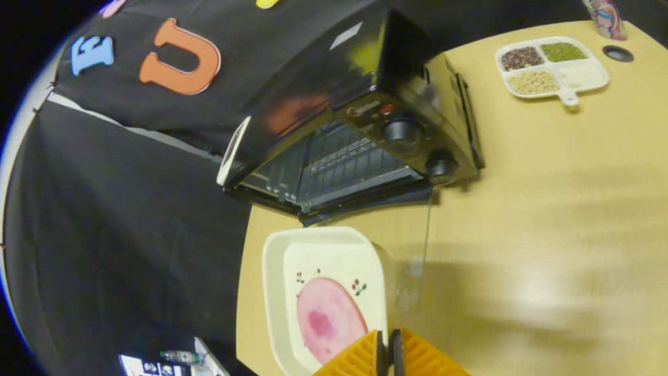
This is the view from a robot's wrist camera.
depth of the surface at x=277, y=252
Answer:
Somewhere near 251 mm.
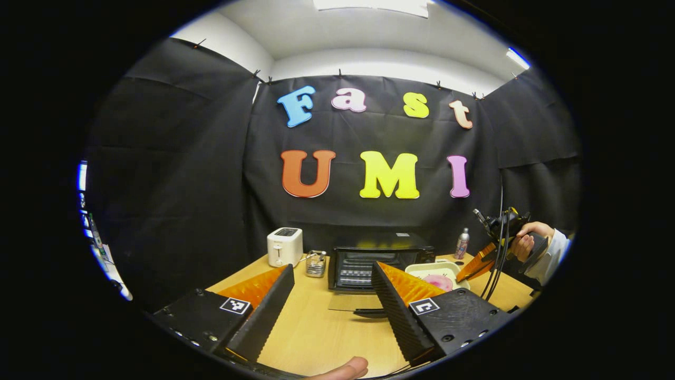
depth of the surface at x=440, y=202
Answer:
Somewhere near 770 mm.
